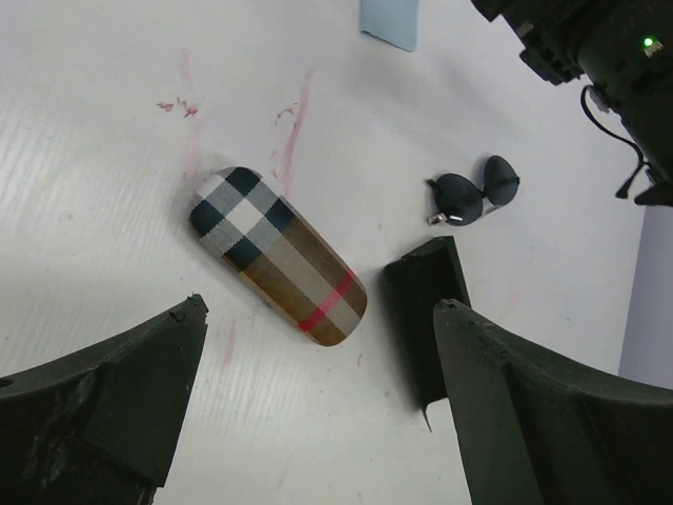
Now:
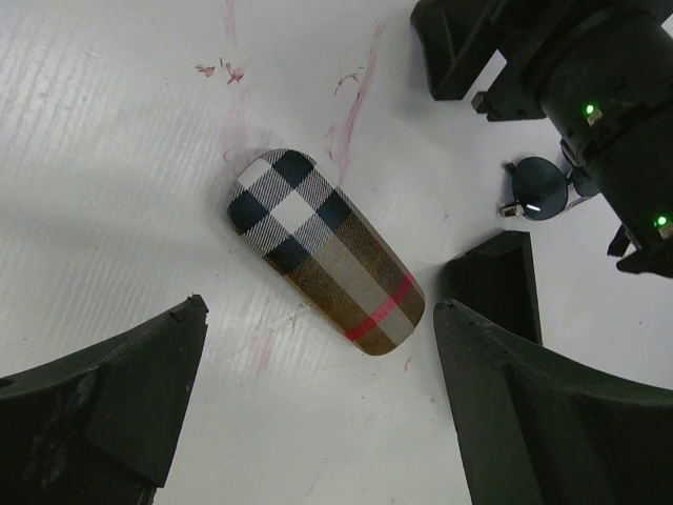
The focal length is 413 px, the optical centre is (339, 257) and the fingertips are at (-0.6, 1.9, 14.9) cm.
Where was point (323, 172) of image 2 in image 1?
[269, 184]
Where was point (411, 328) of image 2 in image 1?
[357, 319]
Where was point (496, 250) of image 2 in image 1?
[425, 251]
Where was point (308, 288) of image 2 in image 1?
[262, 283]
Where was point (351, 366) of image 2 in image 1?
[308, 361]
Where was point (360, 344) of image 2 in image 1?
[312, 335]
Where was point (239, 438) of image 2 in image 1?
[208, 432]
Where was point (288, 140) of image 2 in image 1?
[238, 161]
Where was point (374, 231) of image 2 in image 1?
[316, 233]
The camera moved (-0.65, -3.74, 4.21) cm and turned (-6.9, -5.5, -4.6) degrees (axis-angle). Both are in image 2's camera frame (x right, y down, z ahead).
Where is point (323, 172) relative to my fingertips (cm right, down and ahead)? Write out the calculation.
In image 1: (269, 184)
Lens distortion: small
With the camera's turn undone = (269, 184) rotated by (6.9, 5.5, 4.6) degrees = (316, 129)
Disparity in y = 129 − 172 = -43 px
Pixels from centre = 129 − 257 = -128 px
Depth = (focal length × move down − pixels from centre × move ahead) / disparity = (413 × (-3.74) − (-128) × 4.21) / (-43) = (-1544.62 − (-538.88)) / (-43) = -1005.74 / (-43) = 23.4 cm
Right of the camera = (x − centre x) × depth / focal length = (323 − 339) × 23.4 / 413 = -0.9 cm
Down from the camera = (y − centre y) × depth / focal length = (172 − 257) × 23.4 / 413 = -4.8 cm
From the fingertips = (right, down, depth) − fingertips = (-0.9, -4.8, 23.4) − (-0.6, 1.9, 14.9) = (-0.3, -6.7, 8.5) cm
Would closing now pinch that exact spot? no
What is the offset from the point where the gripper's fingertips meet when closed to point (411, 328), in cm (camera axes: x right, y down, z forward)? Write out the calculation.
In image 1: (357, 319)
Lens distortion: small
With the camera's turn undone = (357, 319) rotated by (6.9, 5.5, 4.6) degrees = (394, 272)
Disparity in y = 272 − 328 = -56 px
Pixels from centre = 272 − 257 = 15 px
Depth = (focal length × move down − pixels from centre × move ahead) / disparity = (413 × (-3.74) − 15 × 4.21) / (-56) = (-1544.62 − 63.15) / (-56) = -1607.77 / (-56) = 28.7 cm
Right of the camera = (x − centre x) × depth / focal length = (411 − 339) × 28.7 / 413 = 5.0 cm
Down from the camera = (y − centre y) × depth / focal length = (328 − 257) × 28.7 / 413 = 4.9 cm
From the fingertips = (right, down, depth) − fingertips = (5.0, 4.9, 28.7) − (-0.6, 1.9, 14.9) = (5.6, 3.0, 13.8) cm
Would closing now pinch that exact spot? no
